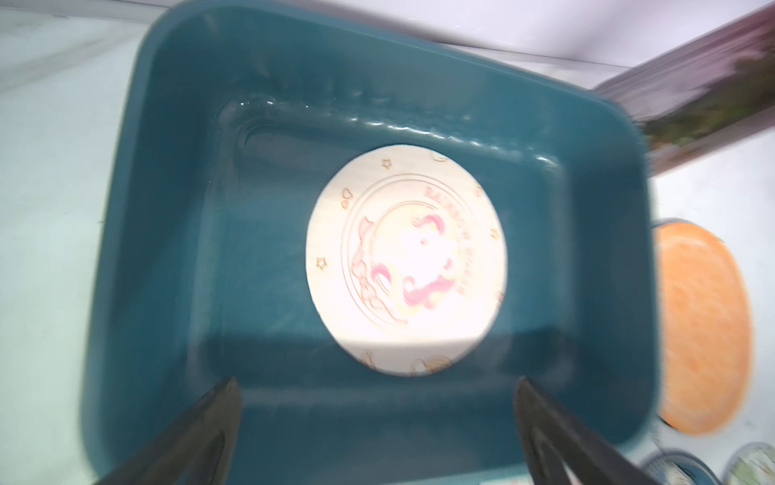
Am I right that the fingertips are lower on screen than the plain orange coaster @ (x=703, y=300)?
yes
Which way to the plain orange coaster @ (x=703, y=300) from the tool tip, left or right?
right
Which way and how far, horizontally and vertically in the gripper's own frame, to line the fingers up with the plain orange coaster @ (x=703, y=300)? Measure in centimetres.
right: 38.3 cm; down: 11.9 cm
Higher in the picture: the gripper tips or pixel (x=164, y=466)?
the gripper tips
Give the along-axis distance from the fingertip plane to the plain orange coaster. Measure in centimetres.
19.5 cm
